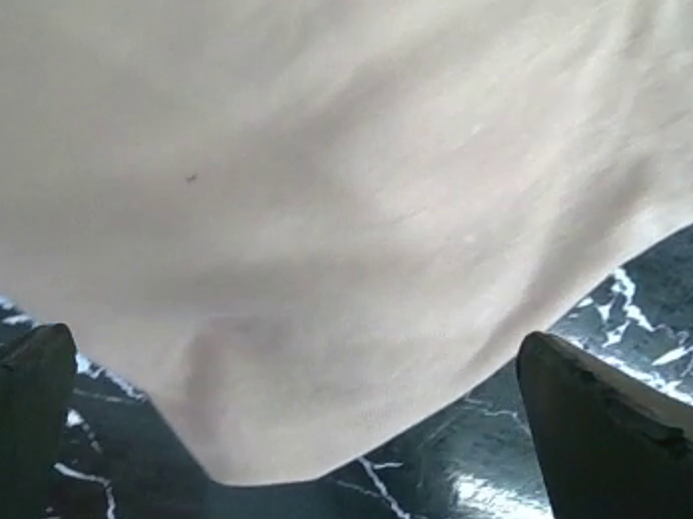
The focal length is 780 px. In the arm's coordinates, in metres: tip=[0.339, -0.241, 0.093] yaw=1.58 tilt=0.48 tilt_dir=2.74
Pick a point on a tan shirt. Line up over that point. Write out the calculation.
Tan shirt: pixel (296, 72)
Spot straight below the gripper: (265, 264)
Gap right in the picture ≈ 0.008 m
Gap up in the picture ≈ 0.045 m
Picture right, in the arm's axes = (cos(yaw), sin(yaw)) = (cos(1.58), sin(1.58)) = (-0.009, 1.000)
Picture up, in the arm's axes = (-sin(yaw), cos(yaw)) = (-1.000, -0.009)
Move = gap right * picture right + gap up * picture up = 0.008 * (-0.009, 1.000) + 0.045 * (-1.000, -0.009) = (-0.045, 0.008) m
Goal = tip + move = (0.339, -0.241) + (-0.045, 0.008) = (0.294, -0.233) m
Length of the move = sqrt((-0.045)^2 + 0.008^2) = 0.046 m
Already lined up (within 0.02 m)? 0.046 >= 0.02, so no
